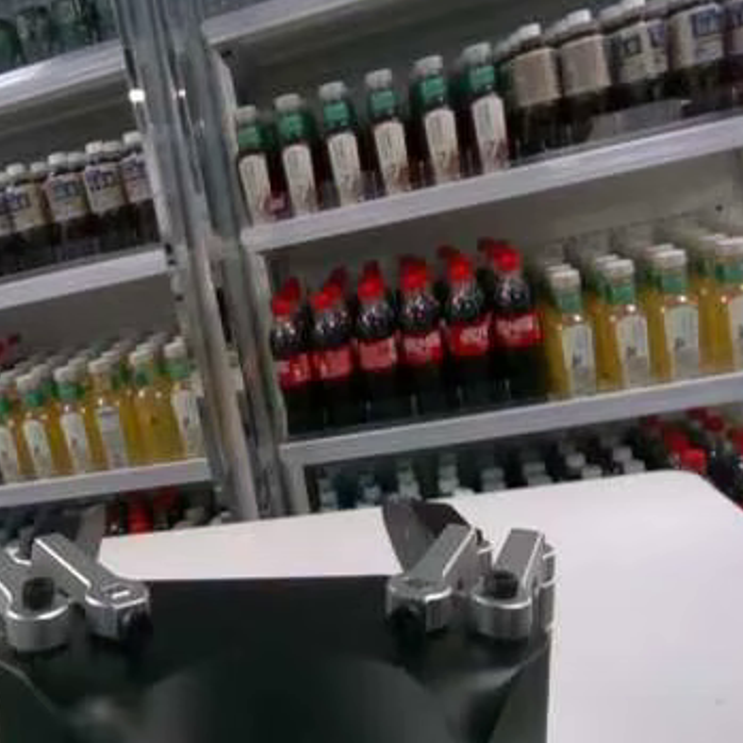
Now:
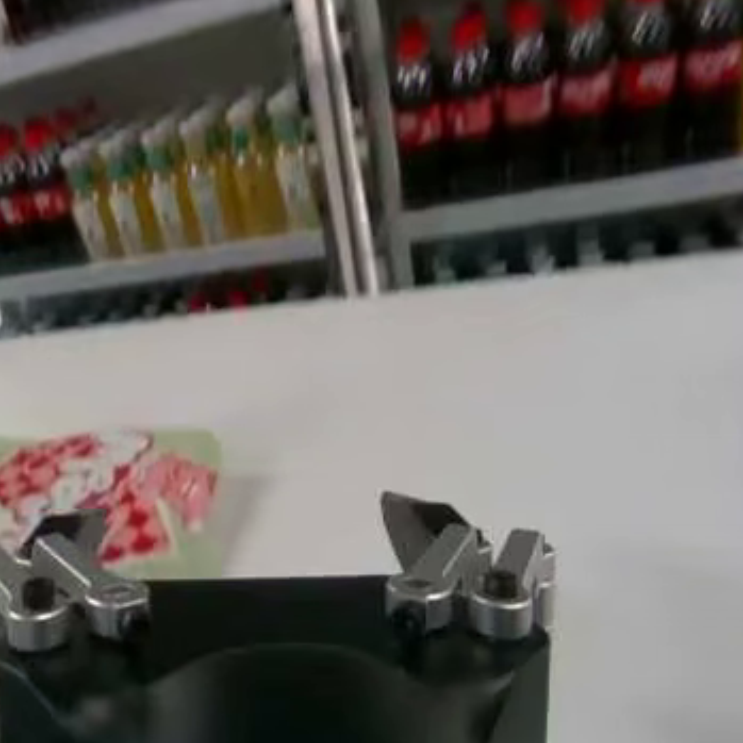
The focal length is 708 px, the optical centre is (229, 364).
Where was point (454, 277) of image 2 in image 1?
[336, 498]
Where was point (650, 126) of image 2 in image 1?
[476, 374]
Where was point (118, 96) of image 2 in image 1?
[42, 331]
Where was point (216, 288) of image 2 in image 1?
[122, 507]
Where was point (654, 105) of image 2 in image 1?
[477, 358]
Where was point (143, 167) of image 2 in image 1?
[56, 397]
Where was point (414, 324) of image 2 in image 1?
[250, 552]
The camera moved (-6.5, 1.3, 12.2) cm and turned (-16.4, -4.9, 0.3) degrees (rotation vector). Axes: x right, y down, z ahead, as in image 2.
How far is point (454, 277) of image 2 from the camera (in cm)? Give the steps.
Match in image 1: (336, 498)
Lens distortion: small
Without the rotation = (336, 498) rotated by (16.4, 4.9, -0.3) degrees = (398, 293)
Shift in x = 398 - 454 = -56 px
Pixels from centre = 398 - 229 = 169 px
Depth = (focal length * move right - pixels from centre * move ahead) / shift = (708 * (-6.5) - 169 * 12.2) / (-56) = (-4602 - 2061.8) / (-56) = -6663.8 / (-56) = 119.0 cm
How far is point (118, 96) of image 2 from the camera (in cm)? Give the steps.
Match in image 1: (42, 331)
Lens distortion: small
Without the rotation = (42, 331) rotated by (16.4, 4.9, -0.3) degrees = (97, 123)
Shift in y = 123 - 96 = 27 px
Pixels from centre = 123 - 364 = -241 px
Depth = (focal length * move down - pixels from centre * move ahead) / shift = (708 * 1.3 - (-241) * 12.2) / 27 = (920.4 - (-2940.2)) / 27 = 3860.6 / 27 = 143.0 cm
